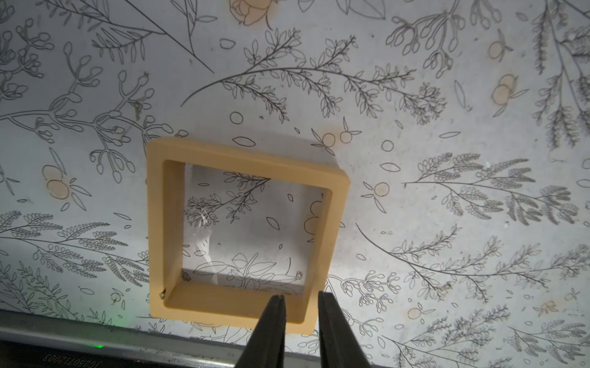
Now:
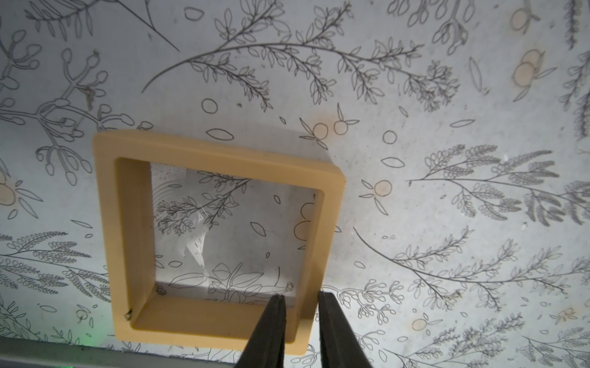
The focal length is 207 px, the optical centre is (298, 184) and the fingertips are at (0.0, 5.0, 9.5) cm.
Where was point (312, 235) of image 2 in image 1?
[320, 230]
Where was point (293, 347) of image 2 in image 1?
[302, 327]
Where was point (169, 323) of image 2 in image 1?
[194, 304]
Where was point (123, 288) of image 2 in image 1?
[160, 271]
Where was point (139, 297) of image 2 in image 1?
[170, 280]
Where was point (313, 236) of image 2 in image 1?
[321, 231]
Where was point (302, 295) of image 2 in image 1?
[310, 283]
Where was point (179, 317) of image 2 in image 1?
[202, 300]
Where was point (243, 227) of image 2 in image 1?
[260, 221]
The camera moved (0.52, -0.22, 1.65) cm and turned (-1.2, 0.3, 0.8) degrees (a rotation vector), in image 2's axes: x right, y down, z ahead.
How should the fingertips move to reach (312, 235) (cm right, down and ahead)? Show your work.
Same point in image 1: (320, 230)
Lens distortion: small, but non-square pixels can throw off triangulation
Depth ≈ 9.4 cm
Right of the camera = (x − centre x) × depth ÷ focal length = (312 − 298) × 9.4 ÷ 207 = 0.6 cm
Down from the camera = (y − centre y) × depth ÷ focal length = (235 − 184) × 9.4 ÷ 207 = 2.3 cm
Offset = (right, down, depth) − fingertips = (0.6, 2.3, 9.4) − (0.0, 5.0, 9.5) = (0.6, -2.7, -0.1) cm
Would closing now pinch that exact spot? no
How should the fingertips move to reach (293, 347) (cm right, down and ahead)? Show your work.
Same point in image 1: (302, 327)
Lens distortion: small
Without the rotation = (302, 327) rotated by (1.2, -0.3, -0.8) degrees = (303, 321)
Parallax in y = 321 − 347 = -26 px
Pixels from centre = 321 − 184 = 137 px
Depth = (focal length × move down − pixels from centre × move ahead) ÷ parallax = (207 × (-0.22) − 137 × 1.65) ÷ (-26) = (-45.54 − 226.05) ÷ (-26) = -271.59 ÷ (-26) = 10.4 cm
Right of the camera ≈ -0.3 cm
Down from the camera ≈ 7.7 cm
Offset = (right, down, depth) − fingertips = (-0.3, 7.7, 10.4) − (0.0, 5.0, 9.5) = (-0.3, 2.7, 0.9) cm
Would closing now pinch that exact spot? no
